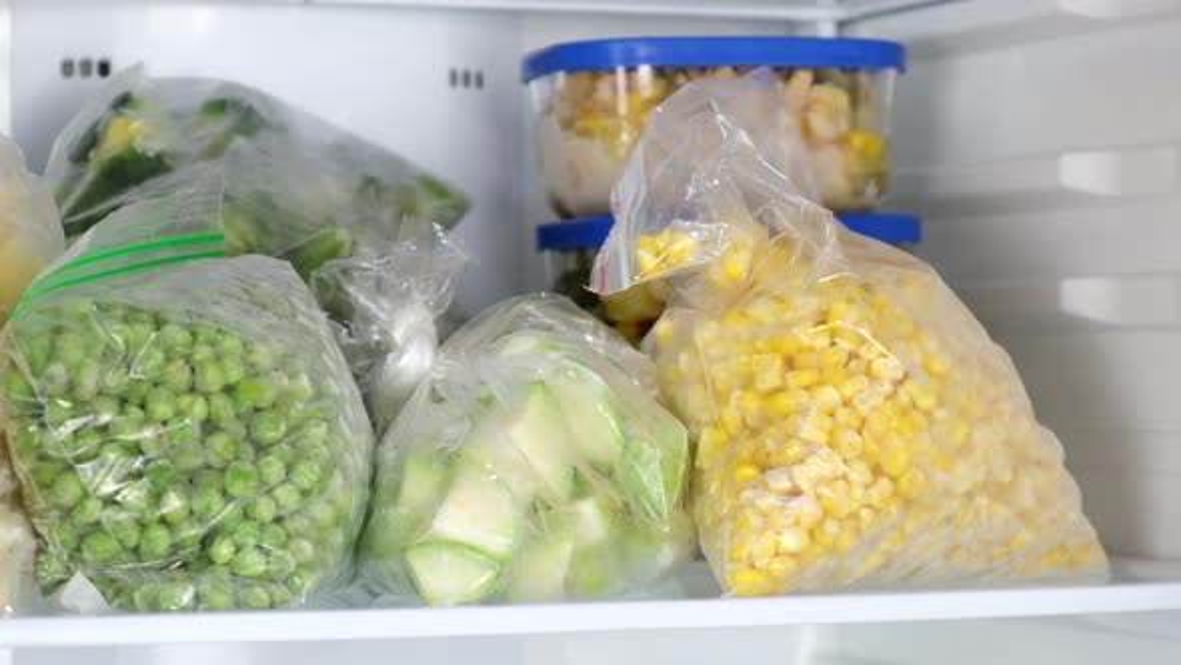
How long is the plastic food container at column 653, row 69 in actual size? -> I'd put the plastic food container at column 653, row 69 at 17 cm.
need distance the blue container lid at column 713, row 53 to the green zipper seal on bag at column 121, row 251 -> Roughly 31 cm in a straight line.
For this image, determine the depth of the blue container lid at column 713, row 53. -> 145 cm or so.
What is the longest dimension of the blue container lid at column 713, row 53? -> I'd say 18 cm.
